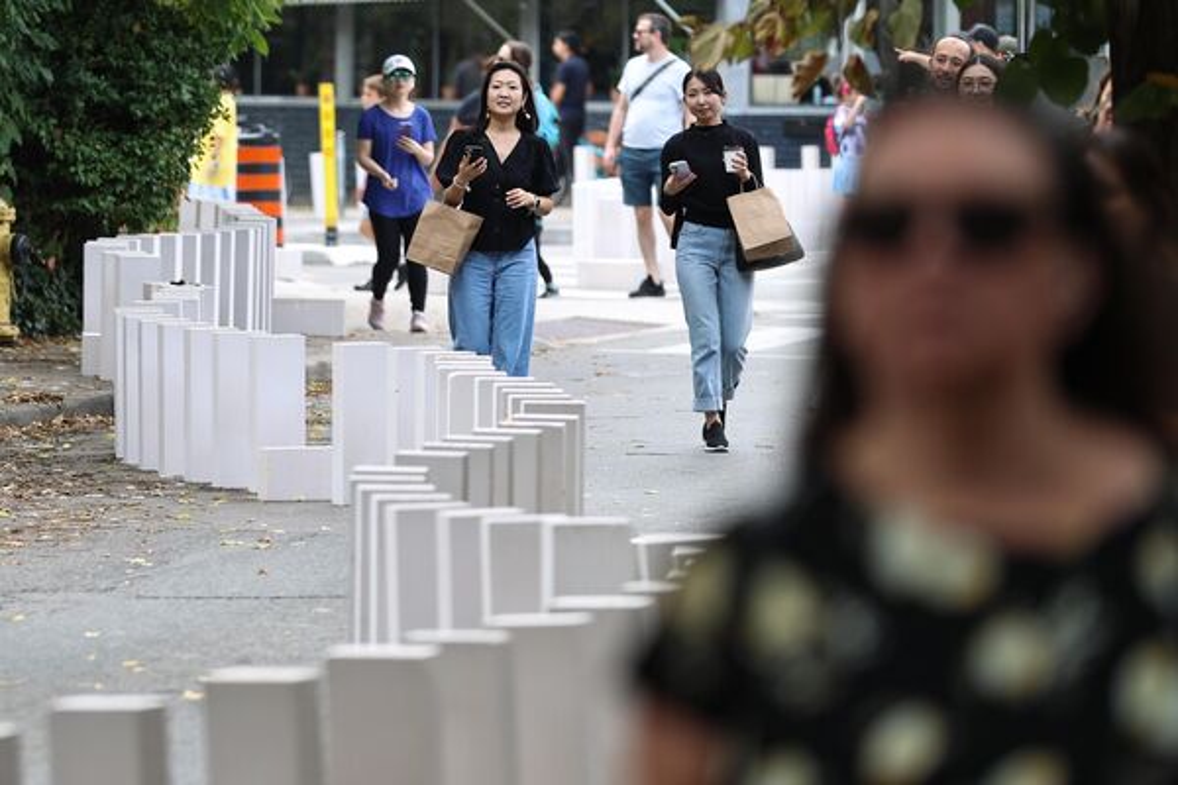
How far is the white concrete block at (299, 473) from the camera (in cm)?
2318.7
